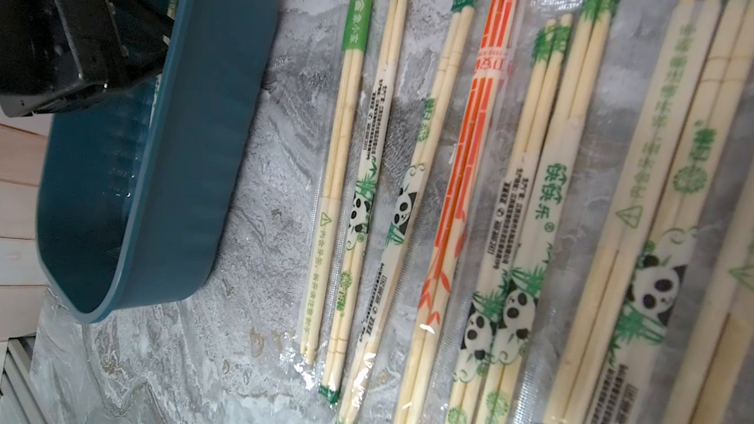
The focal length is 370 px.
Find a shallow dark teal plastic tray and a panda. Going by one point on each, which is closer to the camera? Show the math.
Shallow dark teal plastic tray: at (128, 235), depth ≈ 18.7 cm
Panda: at (656, 280), depth ≈ 11.4 cm
Depths: 11.4 < 18.7
Answer: panda
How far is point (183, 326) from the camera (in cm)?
27.0
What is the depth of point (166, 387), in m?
0.277
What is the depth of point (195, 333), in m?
0.261
